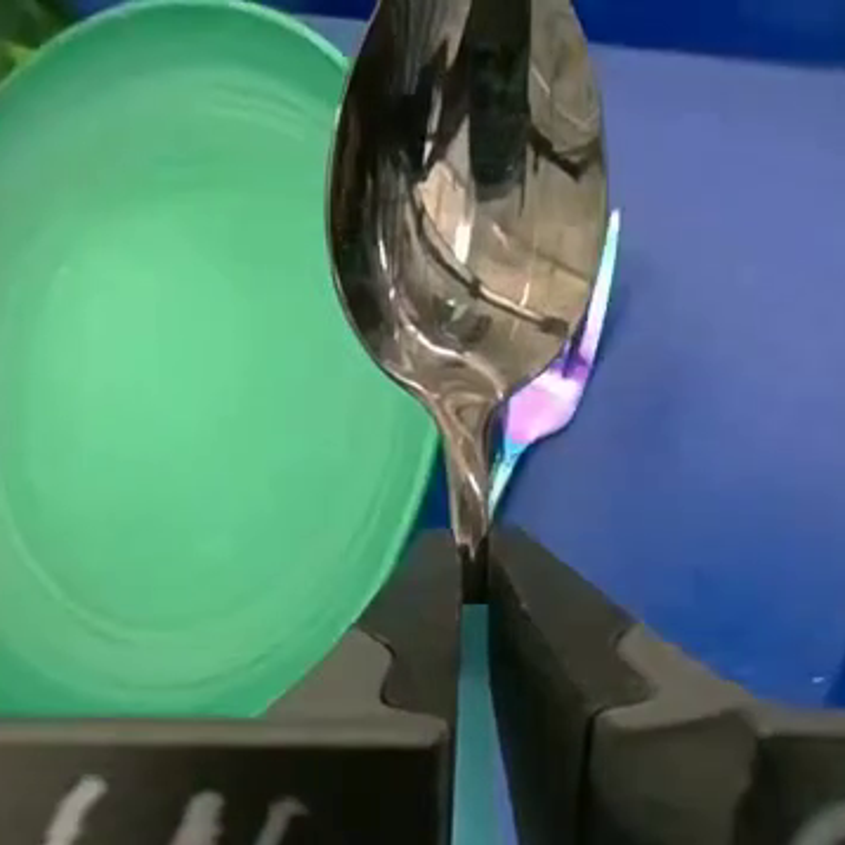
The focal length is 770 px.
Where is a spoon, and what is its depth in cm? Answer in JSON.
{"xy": [466, 173], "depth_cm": 10.2}
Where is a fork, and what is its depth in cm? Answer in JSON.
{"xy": [546, 402], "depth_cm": 21.8}
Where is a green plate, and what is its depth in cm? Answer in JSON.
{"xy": [147, 447], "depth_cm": 27.4}
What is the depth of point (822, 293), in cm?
19.3
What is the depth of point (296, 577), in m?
0.237
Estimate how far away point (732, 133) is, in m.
0.204
